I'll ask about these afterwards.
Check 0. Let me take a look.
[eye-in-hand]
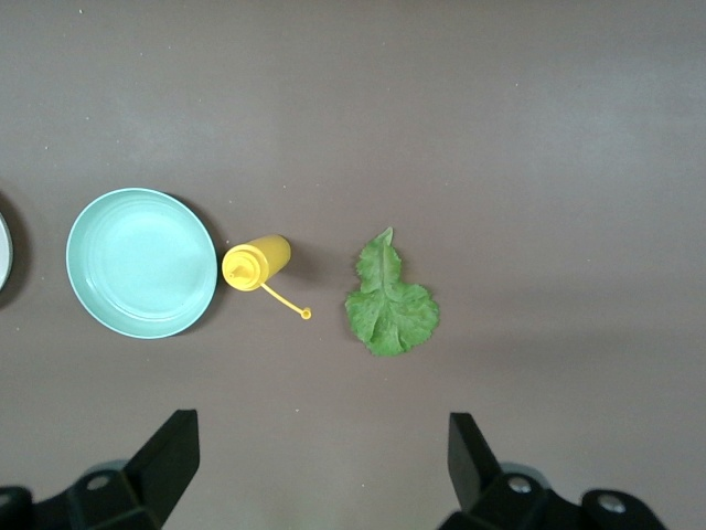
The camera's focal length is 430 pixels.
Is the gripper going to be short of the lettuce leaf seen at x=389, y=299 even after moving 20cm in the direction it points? yes
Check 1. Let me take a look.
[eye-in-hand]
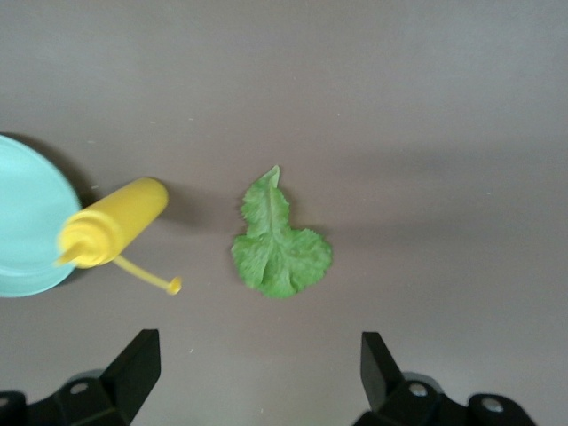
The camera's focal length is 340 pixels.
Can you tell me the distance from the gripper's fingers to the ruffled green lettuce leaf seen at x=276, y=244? ~25.6cm
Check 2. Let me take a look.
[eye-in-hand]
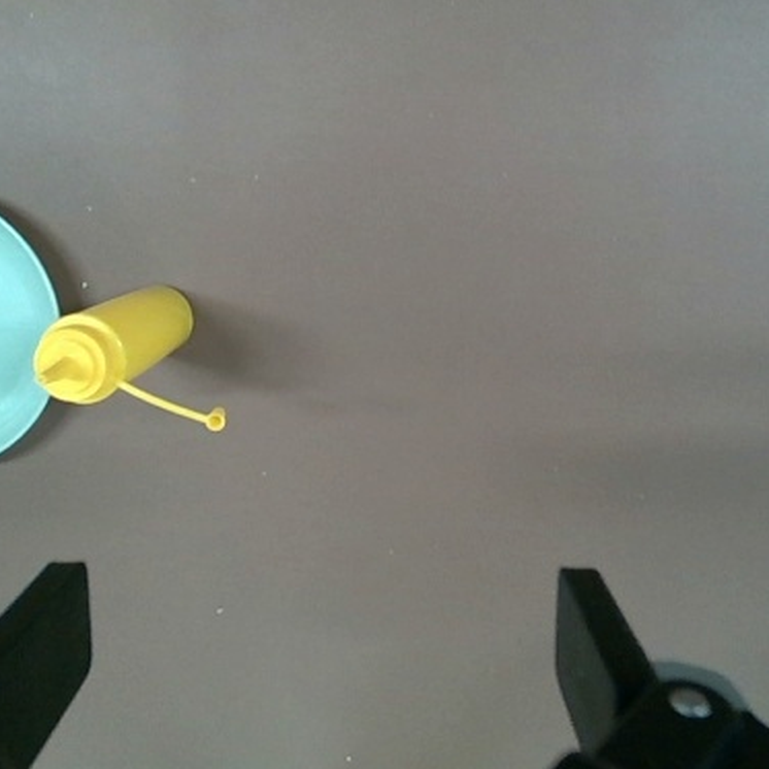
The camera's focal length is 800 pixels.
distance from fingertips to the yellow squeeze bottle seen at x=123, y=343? ~27.2cm
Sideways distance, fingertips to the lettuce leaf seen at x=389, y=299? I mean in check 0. right 5.9cm
